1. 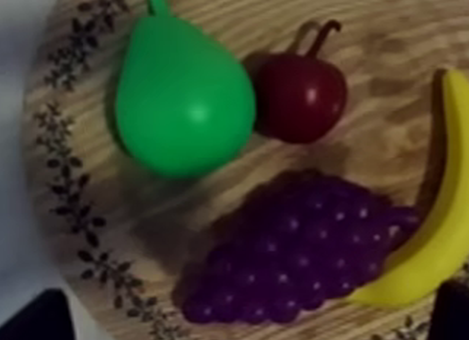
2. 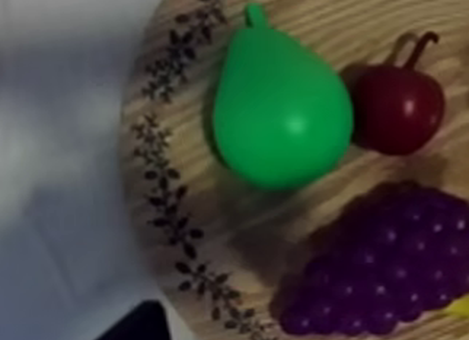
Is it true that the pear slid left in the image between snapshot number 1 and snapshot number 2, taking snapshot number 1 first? no
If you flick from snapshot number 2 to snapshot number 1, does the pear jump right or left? left
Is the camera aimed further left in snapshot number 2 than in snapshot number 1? yes
